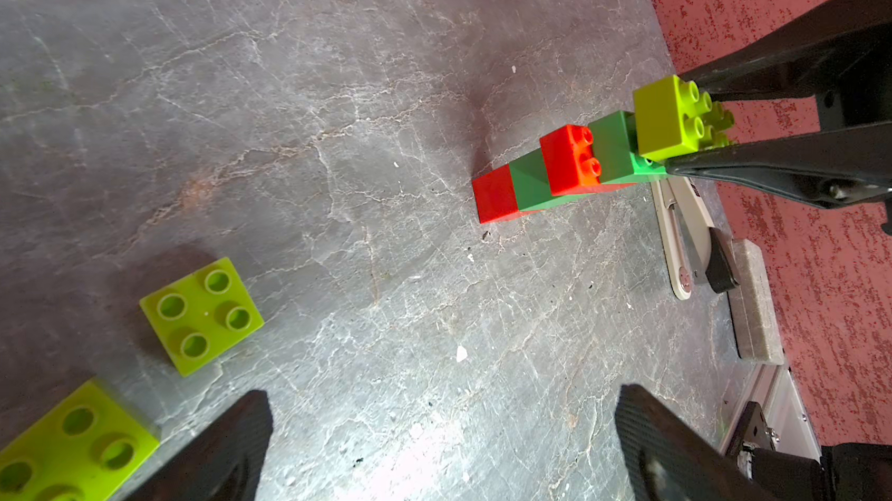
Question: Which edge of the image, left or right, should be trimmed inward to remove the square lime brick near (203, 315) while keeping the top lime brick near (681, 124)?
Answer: left

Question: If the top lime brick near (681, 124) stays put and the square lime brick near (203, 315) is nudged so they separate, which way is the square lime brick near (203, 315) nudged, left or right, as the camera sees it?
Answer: left

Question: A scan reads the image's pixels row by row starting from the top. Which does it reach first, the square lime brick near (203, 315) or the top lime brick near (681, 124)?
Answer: the top lime brick

